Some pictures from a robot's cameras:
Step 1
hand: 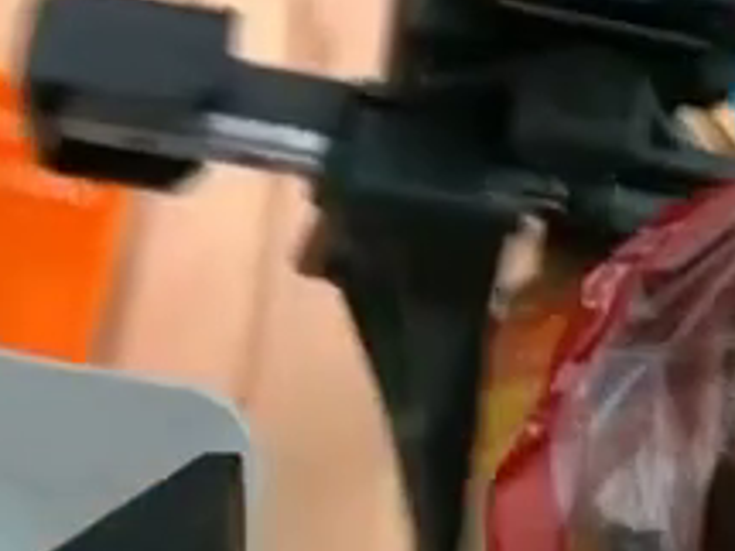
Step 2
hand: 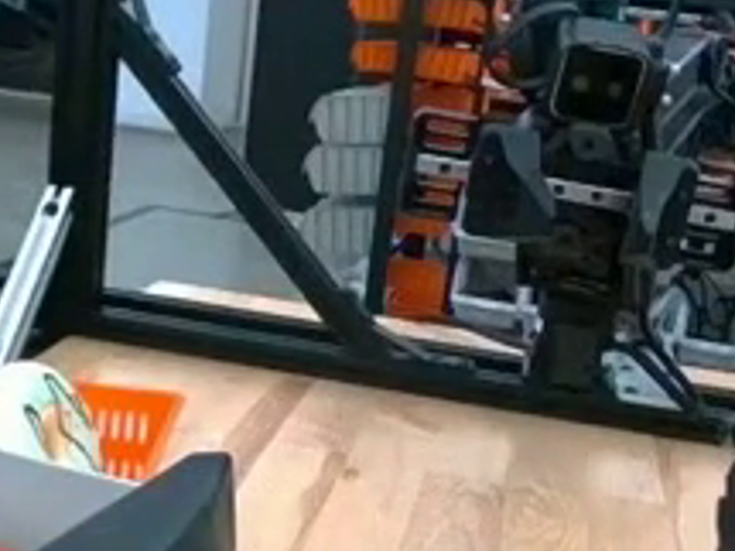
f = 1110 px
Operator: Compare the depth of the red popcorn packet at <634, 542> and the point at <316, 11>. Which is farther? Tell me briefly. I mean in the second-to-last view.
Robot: The point at <316, 11> sits farther back.
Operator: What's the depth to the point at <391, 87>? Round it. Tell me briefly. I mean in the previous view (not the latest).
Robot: Maybe 0.18 m.
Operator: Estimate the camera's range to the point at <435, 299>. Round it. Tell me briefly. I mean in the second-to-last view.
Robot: I'd say 0.18 m.
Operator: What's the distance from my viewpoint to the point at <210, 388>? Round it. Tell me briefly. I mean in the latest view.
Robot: About 0.73 m from the camera.
